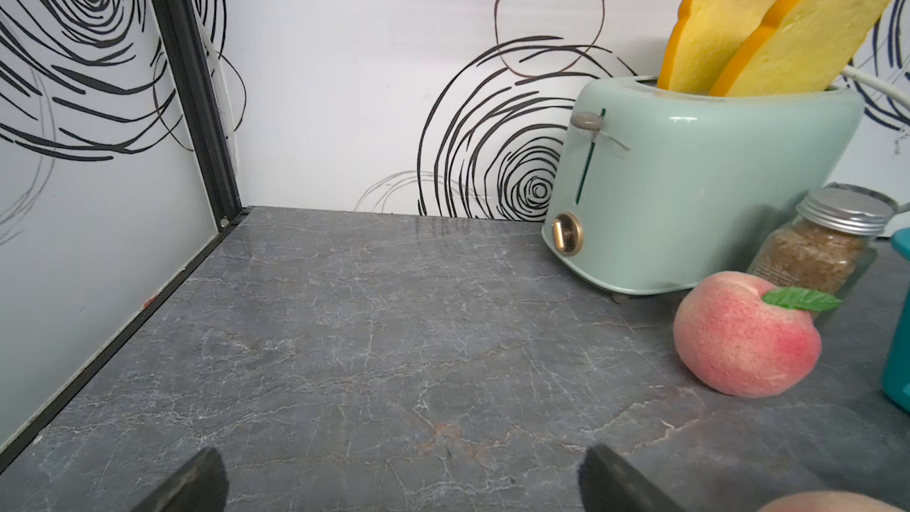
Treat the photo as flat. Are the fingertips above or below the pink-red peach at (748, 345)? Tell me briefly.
The fingertips appear below the pink-red peach at (748, 345) in the photo.
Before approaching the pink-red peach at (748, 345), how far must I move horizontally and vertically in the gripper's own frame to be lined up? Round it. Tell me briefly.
It's 22 centimetres to the right and 7 centimetres down.
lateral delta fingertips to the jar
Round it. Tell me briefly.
That's 29 centimetres to the right.
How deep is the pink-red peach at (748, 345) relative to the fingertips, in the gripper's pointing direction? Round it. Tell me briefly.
12 centimetres along the approach axis.
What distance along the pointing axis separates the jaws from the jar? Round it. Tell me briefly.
16 centimetres from the fingertips.
